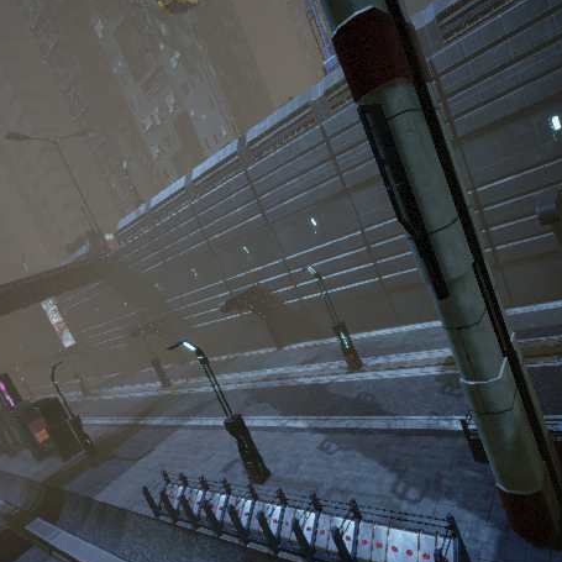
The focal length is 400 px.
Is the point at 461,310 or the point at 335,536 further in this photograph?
the point at 335,536

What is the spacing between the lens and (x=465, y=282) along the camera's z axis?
6.82m

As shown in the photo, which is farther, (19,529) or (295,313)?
(295,313)

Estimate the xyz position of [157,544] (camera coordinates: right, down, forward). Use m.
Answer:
(-4.29, 9.19, 13.68)

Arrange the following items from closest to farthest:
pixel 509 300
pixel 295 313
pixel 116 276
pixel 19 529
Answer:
pixel 509 300 → pixel 19 529 → pixel 295 313 → pixel 116 276

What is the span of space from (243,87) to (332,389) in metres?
40.3

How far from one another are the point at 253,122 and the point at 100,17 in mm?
21555

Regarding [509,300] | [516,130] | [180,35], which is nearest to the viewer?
[516,130]

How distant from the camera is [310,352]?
80.5 feet

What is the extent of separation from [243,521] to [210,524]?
1.57 metres

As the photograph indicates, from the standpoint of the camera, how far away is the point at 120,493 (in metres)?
17.1

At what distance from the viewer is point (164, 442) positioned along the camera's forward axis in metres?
20.4

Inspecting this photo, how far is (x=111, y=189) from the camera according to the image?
180ft

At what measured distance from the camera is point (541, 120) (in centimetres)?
1557

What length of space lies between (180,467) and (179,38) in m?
42.2

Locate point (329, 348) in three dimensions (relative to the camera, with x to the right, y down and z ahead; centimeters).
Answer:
(295, 415, 2375)

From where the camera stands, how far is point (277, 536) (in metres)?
10.2

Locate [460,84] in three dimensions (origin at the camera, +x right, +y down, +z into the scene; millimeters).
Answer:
(7579, -8261, 16643)

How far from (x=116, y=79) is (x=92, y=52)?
5067mm

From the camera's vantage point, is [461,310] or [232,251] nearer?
[461,310]

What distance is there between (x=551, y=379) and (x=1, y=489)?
3251 cm

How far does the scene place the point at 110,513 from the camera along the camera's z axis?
16.5 m

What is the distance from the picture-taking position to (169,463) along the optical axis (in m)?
17.8
